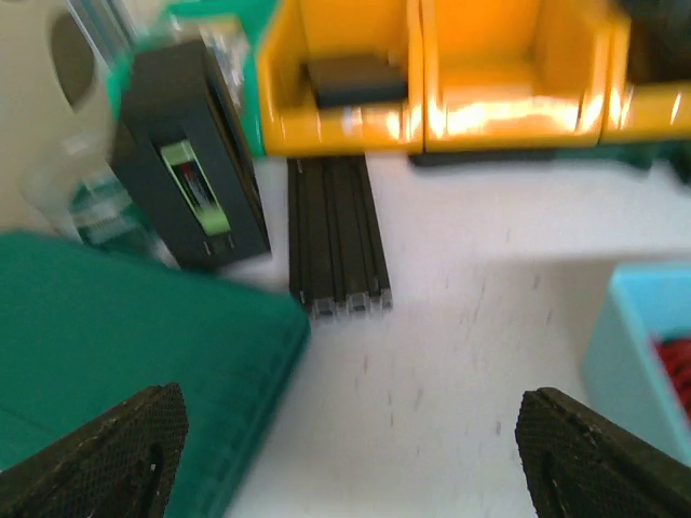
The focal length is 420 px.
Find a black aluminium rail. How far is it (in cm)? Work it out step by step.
Location: (339, 274)
Endpoints: (290, 239), (379, 234)
Apparent size = sqrt((379 - 290)^2 + (239 - 234)^2) = 89 px
Real size ≈ 5.8 cm
Depth = focal length * real size / apparent size = 420 * 5.8 / 89 = 27.4 cm
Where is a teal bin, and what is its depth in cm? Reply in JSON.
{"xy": [629, 387], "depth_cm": 16.3}
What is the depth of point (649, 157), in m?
0.28
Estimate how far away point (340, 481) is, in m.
0.20
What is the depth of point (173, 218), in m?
0.24
